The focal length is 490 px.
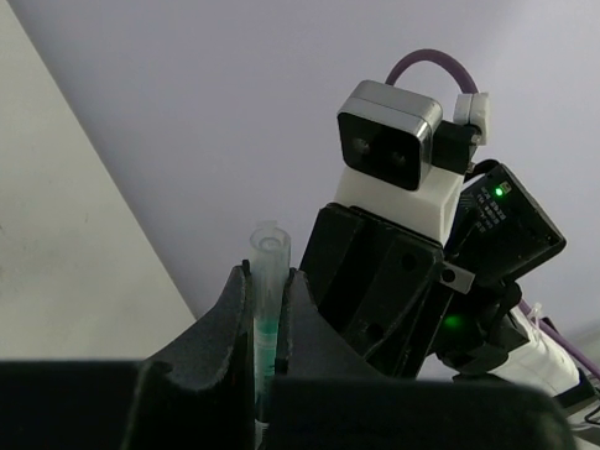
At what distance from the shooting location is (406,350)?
0.22 meters

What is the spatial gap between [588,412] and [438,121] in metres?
0.75

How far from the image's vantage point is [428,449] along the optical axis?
0.03 meters

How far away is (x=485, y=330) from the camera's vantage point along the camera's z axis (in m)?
0.32

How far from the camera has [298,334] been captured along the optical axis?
9.2 centimetres

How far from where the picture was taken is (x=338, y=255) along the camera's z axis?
21.8 centimetres

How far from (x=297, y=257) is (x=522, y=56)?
0.48 meters

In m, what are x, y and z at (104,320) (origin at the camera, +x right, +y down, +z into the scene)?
(-0.226, 0.111, 0.556)

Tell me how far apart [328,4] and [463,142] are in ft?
1.91

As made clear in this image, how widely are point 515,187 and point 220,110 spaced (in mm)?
565

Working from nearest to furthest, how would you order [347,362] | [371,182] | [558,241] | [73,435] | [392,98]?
[73,435]
[347,362]
[392,98]
[371,182]
[558,241]

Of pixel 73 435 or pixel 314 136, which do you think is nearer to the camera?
pixel 73 435

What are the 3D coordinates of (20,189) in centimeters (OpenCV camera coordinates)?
(-29.9, -3.8, 51.0)

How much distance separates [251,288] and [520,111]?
759 millimetres

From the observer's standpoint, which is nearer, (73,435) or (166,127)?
(73,435)

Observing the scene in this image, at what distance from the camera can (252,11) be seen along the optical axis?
71.1cm

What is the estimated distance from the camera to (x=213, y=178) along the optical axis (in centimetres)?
78.6

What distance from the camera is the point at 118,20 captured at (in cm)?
71.1

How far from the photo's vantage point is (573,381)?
0.47 meters

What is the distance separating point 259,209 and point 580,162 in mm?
534

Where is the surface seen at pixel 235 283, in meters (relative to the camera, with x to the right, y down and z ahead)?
(-0.016, 0.015, 0.124)

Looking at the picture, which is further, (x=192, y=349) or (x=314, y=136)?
(x=314, y=136)

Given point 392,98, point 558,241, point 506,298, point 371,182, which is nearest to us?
point 392,98
